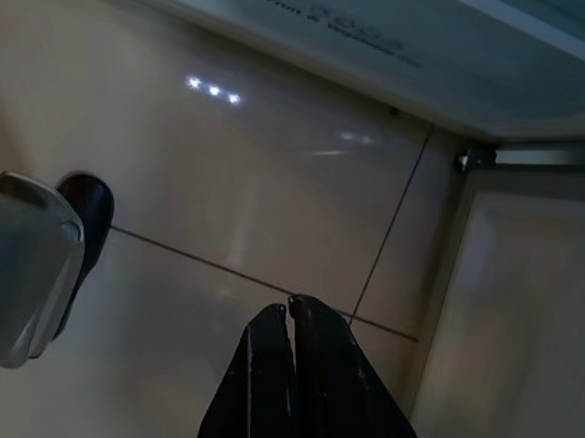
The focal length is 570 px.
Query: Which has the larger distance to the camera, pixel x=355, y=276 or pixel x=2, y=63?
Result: Pixel x=355, y=276
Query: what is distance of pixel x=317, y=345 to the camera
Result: 8.4 cm
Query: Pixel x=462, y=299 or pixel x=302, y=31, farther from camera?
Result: Pixel x=462, y=299
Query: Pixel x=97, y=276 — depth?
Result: 63.0 cm
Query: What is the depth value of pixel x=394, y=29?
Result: 48.8 cm
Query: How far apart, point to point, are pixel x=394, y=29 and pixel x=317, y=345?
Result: 45.1 cm
